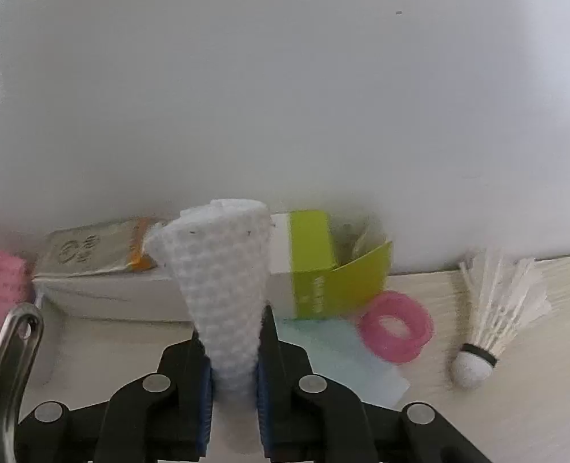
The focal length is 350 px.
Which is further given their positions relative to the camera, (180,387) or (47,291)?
(47,291)

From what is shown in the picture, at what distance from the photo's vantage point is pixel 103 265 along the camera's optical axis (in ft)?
0.617

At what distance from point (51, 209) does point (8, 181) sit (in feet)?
0.121

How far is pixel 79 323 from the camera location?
0.228 metres

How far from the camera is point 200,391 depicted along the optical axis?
0.255ft

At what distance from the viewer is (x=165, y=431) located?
65mm

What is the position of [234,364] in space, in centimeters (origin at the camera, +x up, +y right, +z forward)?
(-3.7, -1.3, 9.1)

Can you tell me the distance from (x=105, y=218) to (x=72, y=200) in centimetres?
2.5

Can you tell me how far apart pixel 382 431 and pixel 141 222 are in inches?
7.14

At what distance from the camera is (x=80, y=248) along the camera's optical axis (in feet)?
0.657

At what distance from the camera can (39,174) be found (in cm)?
17.4

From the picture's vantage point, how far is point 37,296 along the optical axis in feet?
0.658

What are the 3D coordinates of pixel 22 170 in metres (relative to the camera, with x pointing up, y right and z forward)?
(0.038, -0.160, 0.170)

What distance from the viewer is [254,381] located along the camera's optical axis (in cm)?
9.3

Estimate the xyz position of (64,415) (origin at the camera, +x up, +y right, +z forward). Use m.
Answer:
(-0.043, -0.049, 0.061)

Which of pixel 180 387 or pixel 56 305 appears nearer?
pixel 180 387

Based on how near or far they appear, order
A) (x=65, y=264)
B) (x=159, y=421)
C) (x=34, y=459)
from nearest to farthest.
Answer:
(x=34, y=459) < (x=159, y=421) < (x=65, y=264)

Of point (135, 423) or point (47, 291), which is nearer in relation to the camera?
point (135, 423)

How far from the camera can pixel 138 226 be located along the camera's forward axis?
0.663 feet

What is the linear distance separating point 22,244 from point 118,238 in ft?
0.368

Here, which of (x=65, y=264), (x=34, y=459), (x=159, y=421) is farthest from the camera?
(x=65, y=264)

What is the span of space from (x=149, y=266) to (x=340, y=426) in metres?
0.152

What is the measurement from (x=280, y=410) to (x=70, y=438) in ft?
0.160
